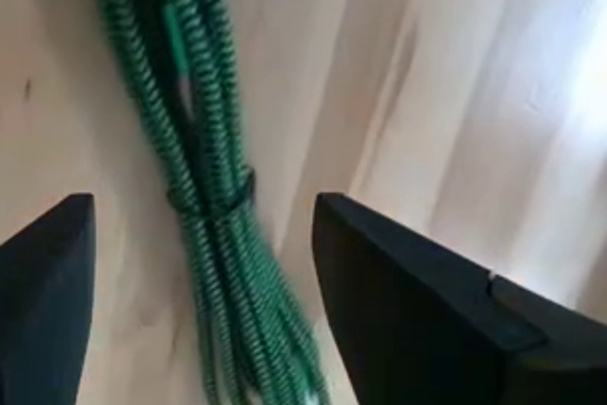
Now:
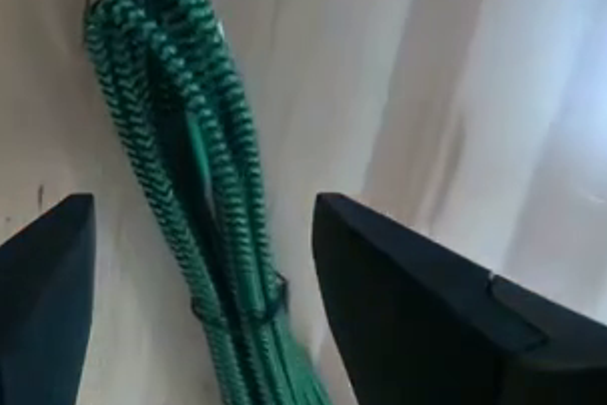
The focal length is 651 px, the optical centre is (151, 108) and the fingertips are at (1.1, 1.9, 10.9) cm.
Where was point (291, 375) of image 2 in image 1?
[257, 263]
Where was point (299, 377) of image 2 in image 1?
[265, 266]
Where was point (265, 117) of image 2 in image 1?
[238, 8]
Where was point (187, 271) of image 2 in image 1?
[164, 163]
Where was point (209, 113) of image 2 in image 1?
[188, 1]
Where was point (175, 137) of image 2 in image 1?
[157, 23]
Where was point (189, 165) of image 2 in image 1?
[166, 52]
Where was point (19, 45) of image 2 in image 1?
out of view
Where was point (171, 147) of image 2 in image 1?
[153, 33]
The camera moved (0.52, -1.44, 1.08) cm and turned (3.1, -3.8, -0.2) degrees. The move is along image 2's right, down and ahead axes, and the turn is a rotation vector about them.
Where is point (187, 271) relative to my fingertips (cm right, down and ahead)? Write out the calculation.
Match in image 1: (164, 163)
Lens distortion: small
Without the rotation = (164, 163) rotated by (-3.1, 3.8, 0.2) degrees = (207, 199)
Disparity in y = 199 - 271 = -72 px
Pixels from centre = 199 - 108 = 91 px
Depth = (focal length × move down - pixels from centre × move ahead) / disparity = (651 × (-1.44) - 91 × 1.08) / (-72) = (-937.44 - 98.28) / (-72) = -1035.72 / (-72) = 14.4 cm
Right of the camera = (x - centre x) × depth / focal length = (187 - 151) × 14.4 / 651 = 0.8 cm
Down from the camera = (y - centre y) × depth / focal length = (271 - 108) × 14.4 / 651 = 3.6 cm
Offset = (right, down, depth) - fingertips = (0.8, 3.6, 14.4) - (1.1, 1.9, 10.9) = (-0.3, 1.7, 3.5) cm
Between the fingers? no
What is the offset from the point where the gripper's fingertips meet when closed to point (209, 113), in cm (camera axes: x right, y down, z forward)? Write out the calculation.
Match in image 1: (188, 1)
Lens distortion: small
Without the rotation = (188, 1) rotated by (-3.1, 3.8, 0.2) degrees = (231, 37)
Disparity in y = 37 - 113 = -76 px
Pixels from centre = 37 - 108 = -71 px
Depth = (focal length × move down - pixels from centre × move ahead) / disparity = (651 × (-1.44) - (-71) × 1.08) / (-76) = (-937.44 - (-76.68)) / (-76) = -860.76 / (-76) = 11.3 cm
Right of the camera = (x - centre x) × depth / focal length = (209 - 151) × 11.3 / 651 = 1.0 cm
Down from the camera = (y - centre y) × depth / focal length = (113 - 108) × 11.3 / 651 = 0.1 cm
Offset = (right, down, depth) - fingertips = (1.0, 0.1, 11.3) - (1.1, 1.9, 10.9) = (-0.1, -1.8, 0.4) cm
Between the fingers? maybe
